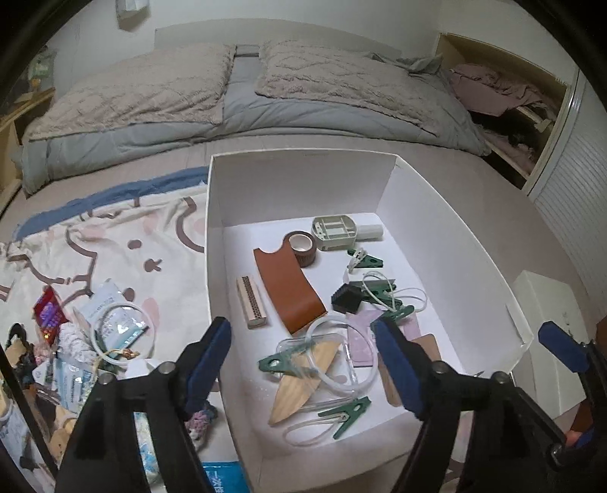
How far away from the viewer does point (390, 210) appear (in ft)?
1.14

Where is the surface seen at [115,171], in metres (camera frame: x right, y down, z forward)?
(-0.483, -0.231, 0.428)

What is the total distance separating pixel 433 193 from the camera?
25.4 centimetres

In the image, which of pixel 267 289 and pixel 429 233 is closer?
pixel 267 289

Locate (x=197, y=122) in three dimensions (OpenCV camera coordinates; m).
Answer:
(-0.276, -0.364, 0.496)

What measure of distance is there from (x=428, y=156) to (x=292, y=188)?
0.61m

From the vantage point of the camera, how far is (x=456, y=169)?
62.4 centimetres

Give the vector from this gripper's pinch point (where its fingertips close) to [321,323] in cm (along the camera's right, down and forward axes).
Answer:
(2.2, 3.4, 11.4)

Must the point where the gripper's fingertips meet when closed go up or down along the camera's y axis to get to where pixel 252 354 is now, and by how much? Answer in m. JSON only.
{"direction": "down", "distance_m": 0.059}

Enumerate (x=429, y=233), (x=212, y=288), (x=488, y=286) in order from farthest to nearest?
(x=429, y=233)
(x=488, y=286)
(x=212, y=288)

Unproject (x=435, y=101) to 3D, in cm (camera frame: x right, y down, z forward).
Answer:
(58.3, -69.2, 71.2)

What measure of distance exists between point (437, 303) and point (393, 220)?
145 mm

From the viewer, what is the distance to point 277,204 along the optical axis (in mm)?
318

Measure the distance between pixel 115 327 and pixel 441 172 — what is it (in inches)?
32.23

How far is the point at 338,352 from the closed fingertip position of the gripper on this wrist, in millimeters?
116

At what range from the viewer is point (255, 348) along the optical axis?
0.723 ft

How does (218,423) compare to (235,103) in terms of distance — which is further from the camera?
(235,103)

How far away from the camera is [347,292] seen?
0.25 metres

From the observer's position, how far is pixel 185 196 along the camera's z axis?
1.084 feet

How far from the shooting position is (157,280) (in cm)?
25.2

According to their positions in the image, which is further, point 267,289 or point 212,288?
point 267,289

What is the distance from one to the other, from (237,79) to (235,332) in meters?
0.79

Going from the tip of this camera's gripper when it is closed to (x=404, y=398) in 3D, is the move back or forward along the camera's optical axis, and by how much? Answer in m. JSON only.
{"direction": "back", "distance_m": 0.058}

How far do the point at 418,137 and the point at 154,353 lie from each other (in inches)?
36.52

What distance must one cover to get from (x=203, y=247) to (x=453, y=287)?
12.85 inches

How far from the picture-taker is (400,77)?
0.67 m

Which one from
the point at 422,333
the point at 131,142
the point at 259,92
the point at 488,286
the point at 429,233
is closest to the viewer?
the point at 488,286
